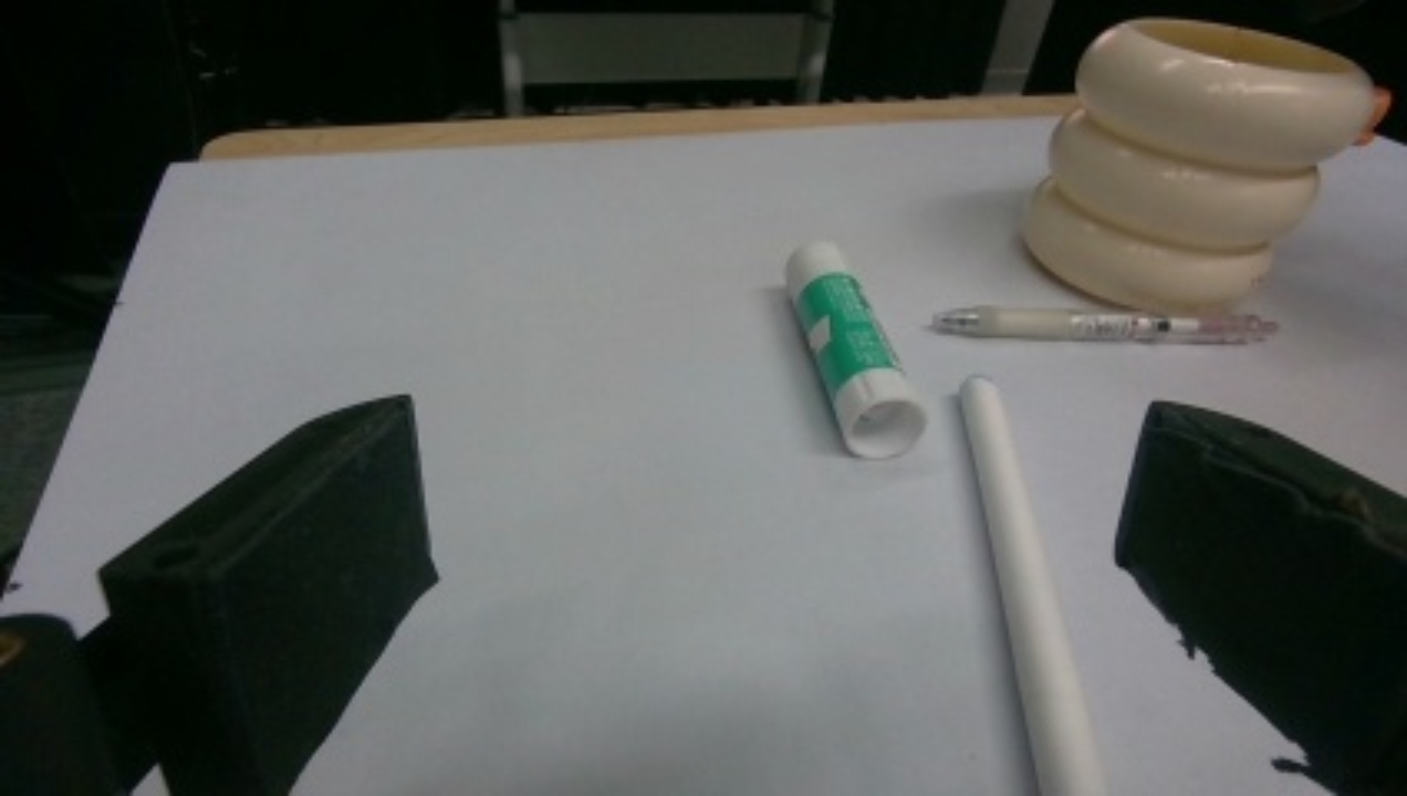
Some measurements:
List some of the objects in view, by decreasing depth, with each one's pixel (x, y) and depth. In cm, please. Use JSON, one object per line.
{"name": "white pen", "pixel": [1013, 323], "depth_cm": 27.8}
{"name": "green glue stick", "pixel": [877, 412], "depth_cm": 21.5}
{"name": "white stick", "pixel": [1053, 701], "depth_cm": 15.6}

